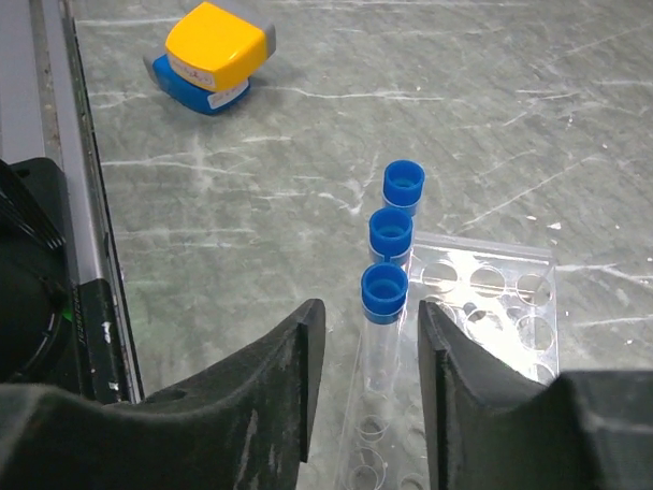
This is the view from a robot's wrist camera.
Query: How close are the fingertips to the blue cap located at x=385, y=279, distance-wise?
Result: Looks like 0.9 in.
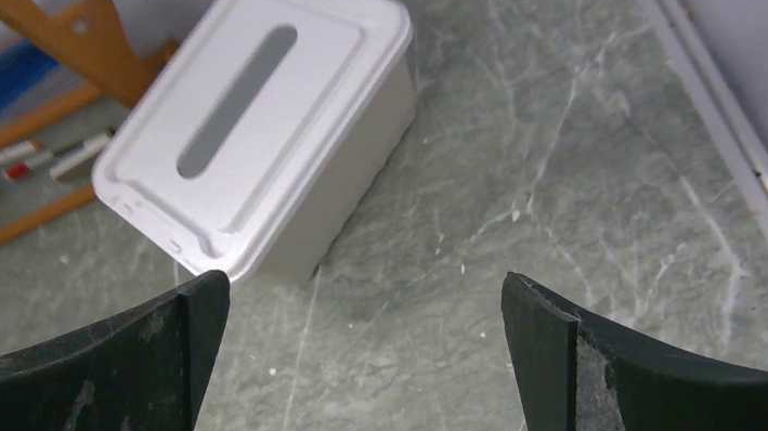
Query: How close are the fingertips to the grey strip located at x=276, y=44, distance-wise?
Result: Looks like 13.9 in.
